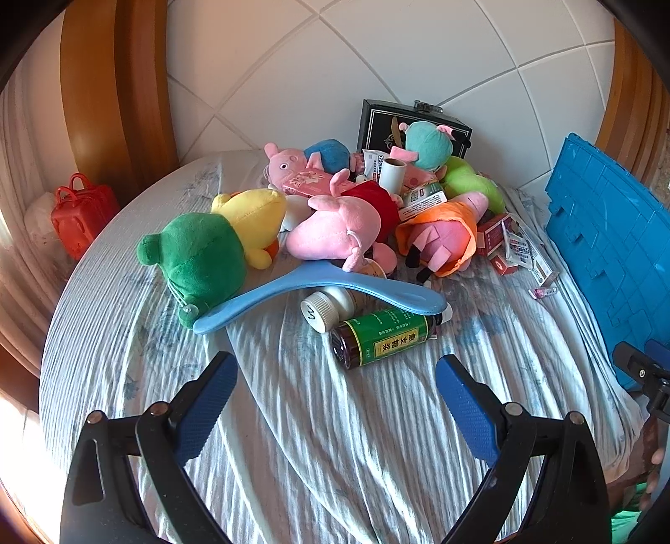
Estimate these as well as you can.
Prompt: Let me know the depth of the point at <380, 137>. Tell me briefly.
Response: Depth: 0.597 meters.

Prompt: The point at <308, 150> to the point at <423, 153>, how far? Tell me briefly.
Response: roughly 0.256 meters

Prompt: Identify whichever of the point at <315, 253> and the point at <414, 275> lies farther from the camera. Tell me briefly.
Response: The point at <414, 275> sits farther back.

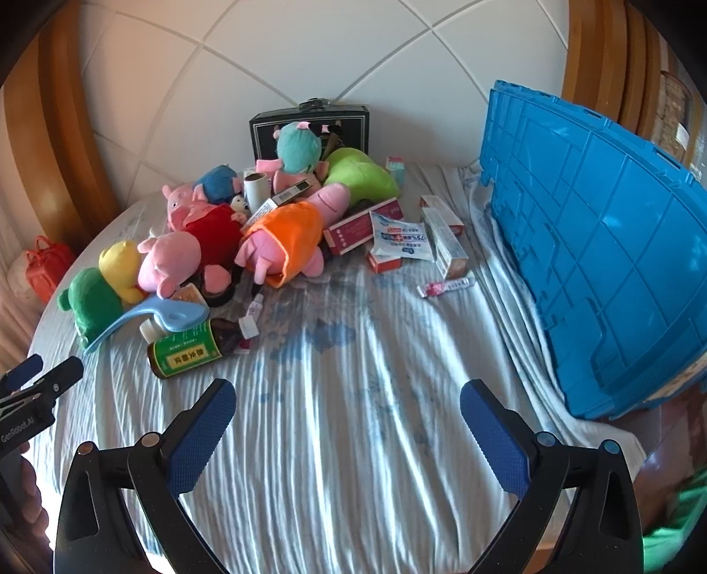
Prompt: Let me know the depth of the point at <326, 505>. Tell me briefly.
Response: Depth: 0.227 meters.

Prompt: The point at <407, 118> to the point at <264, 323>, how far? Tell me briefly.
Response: roughly 0.696 meters

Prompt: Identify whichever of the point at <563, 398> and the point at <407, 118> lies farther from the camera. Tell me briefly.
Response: The point at <407, 118> sits farther back.

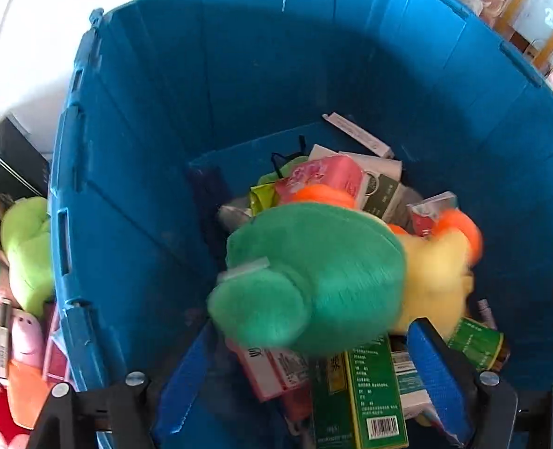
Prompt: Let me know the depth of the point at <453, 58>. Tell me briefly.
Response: Depth: 0.276 meters.

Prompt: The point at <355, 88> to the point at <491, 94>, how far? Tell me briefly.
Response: roughly 0.259 meters

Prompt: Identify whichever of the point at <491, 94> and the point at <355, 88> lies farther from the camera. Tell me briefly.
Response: The point at <355, 88> sits farther back.

